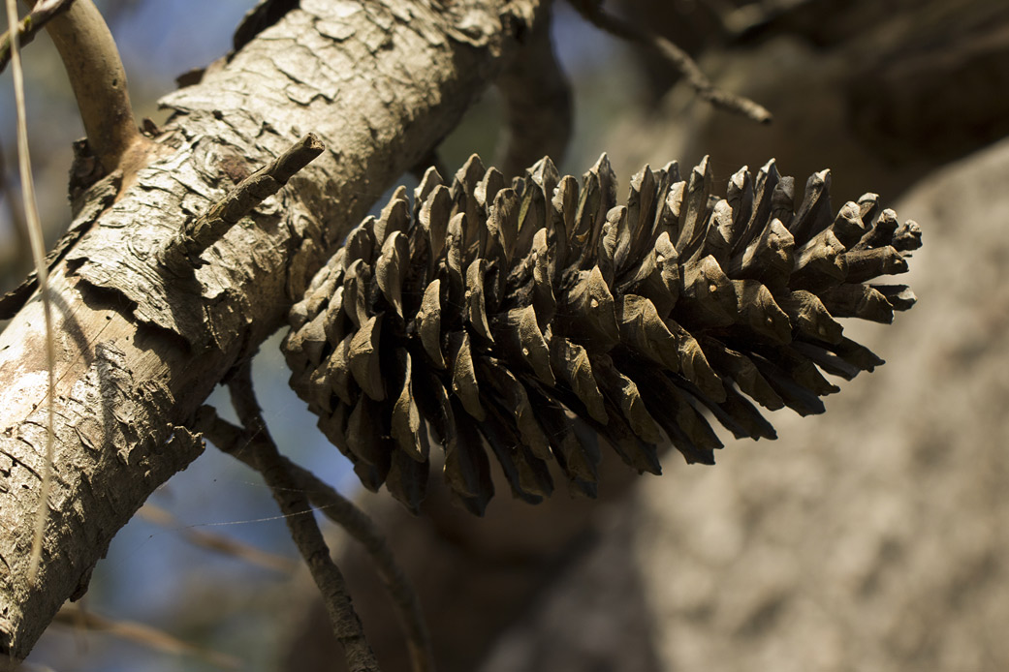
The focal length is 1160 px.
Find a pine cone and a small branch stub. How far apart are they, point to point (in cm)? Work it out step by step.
Pine cone: at (586, 321), depth ~ 24.3 cm
Small branch stub: at (236, 205), depth ~ 22.2 cm
Difference in the image plane ~ 7.2 cm
Depth difference = 24.3 - 22.2 = 2.1 cm
Straight-line distance = sqrt(difference in the image plane**2 + depth difference**2) = sqrt(7.2**2 + 2.1**2) = 7.5 cm
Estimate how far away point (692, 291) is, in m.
0.240
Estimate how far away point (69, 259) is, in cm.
24.2
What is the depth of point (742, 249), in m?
0.247
